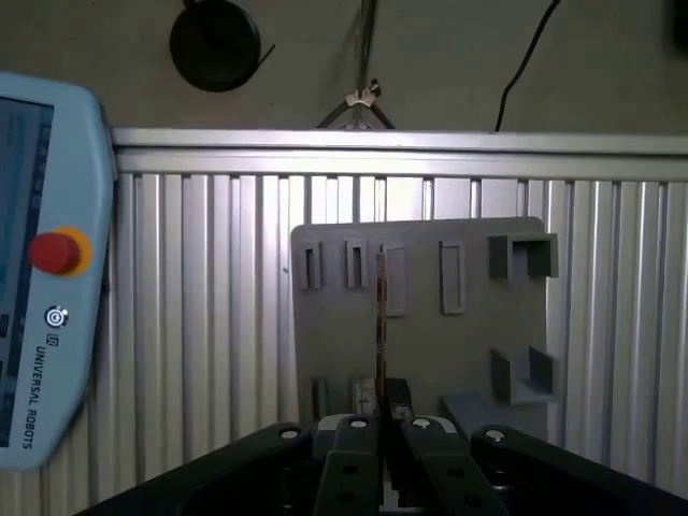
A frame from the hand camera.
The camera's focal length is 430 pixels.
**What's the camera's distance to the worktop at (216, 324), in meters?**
Approx. 0.349 meters

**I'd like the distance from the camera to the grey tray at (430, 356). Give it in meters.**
Approx. 0.346 meters

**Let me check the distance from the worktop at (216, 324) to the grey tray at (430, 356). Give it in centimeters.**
Approx. 17.7 centimeters

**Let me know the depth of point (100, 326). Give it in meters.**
Approx. 0.346 meters

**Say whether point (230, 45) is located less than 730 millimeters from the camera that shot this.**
No

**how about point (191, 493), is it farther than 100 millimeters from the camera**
No

